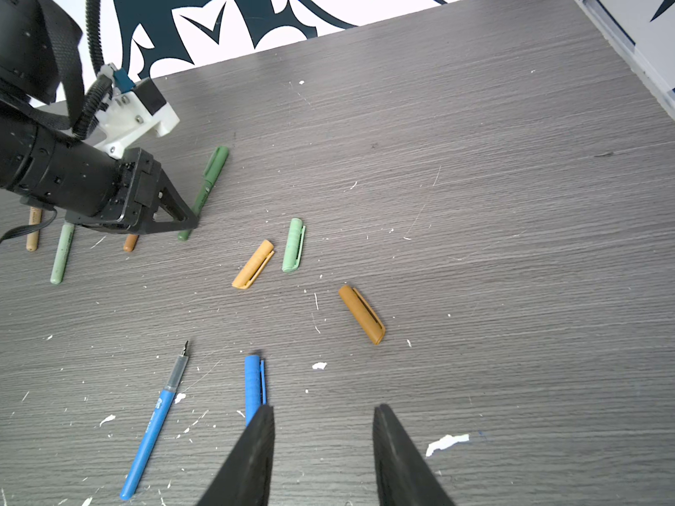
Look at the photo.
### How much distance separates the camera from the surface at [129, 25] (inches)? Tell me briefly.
19.0in, roughly.

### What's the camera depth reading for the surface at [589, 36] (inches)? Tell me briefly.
Its depth is about 15.1in.

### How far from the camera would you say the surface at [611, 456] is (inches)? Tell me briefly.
The surface at [611, 456] sits about 8.0in away.

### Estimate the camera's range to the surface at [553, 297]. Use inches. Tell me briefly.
9.9in, roughly.

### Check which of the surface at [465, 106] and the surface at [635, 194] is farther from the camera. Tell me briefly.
It would be the surface at [465, 106].

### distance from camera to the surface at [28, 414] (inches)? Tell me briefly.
Looks like 10.9in.

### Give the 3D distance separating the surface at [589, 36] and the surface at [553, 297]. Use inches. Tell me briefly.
Estimated: 13.9in.

